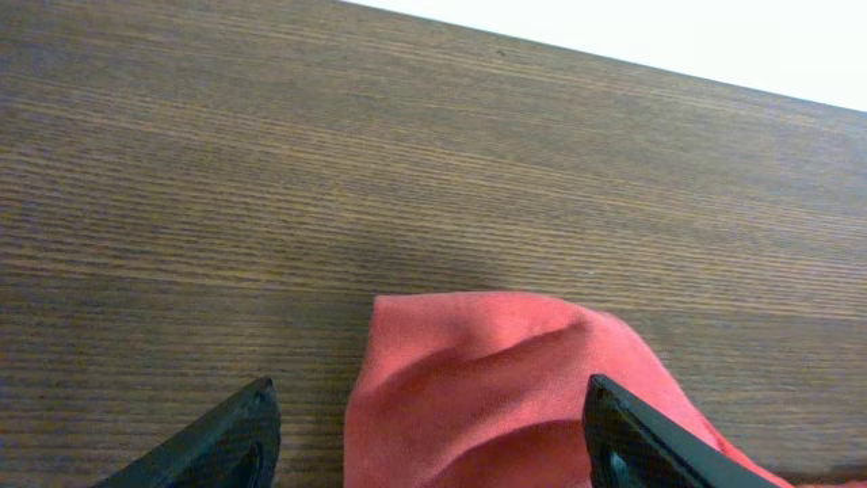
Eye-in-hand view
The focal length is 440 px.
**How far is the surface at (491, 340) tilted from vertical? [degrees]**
70

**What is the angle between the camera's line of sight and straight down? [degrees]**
28

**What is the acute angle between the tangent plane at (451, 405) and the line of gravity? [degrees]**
77

